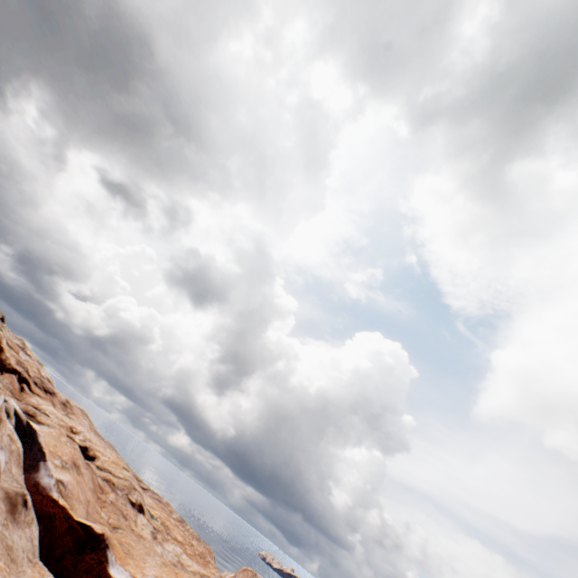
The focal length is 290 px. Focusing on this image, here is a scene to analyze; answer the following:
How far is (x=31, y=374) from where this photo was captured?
43.5m

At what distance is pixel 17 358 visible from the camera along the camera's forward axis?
42.3m

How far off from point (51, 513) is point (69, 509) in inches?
44.6

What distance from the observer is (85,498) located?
84.3 feet

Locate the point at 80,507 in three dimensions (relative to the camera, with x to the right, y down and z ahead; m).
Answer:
(-17.37, 18.20, 24.11)

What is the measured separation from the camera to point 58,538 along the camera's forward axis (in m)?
20.6

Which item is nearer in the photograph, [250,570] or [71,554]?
[71,554]

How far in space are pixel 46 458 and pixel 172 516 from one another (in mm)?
39484

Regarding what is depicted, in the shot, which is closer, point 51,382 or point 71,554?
point 71,554

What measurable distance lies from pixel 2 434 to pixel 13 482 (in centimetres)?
290

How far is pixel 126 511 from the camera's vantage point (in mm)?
30750

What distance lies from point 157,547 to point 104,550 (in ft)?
42.2

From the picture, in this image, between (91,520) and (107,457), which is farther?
(107,457)

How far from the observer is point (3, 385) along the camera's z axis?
37.9 m

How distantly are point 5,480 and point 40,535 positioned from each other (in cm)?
745

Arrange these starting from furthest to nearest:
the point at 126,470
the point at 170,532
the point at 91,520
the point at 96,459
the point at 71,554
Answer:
the point at 170,532 → the point at 126,470 → the point at 96,459 → the point at 91,520 → the point at 71,554

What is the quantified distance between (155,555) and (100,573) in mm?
9938

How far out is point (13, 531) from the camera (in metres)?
15.3

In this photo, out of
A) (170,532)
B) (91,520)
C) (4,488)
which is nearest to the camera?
(4,488)

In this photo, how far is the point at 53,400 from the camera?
151 ft

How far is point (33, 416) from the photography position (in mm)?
27328

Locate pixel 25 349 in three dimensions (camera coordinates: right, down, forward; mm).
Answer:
(-50699, 11566, 55656)

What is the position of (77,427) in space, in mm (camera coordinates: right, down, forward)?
(-28580, 18708, 39000)
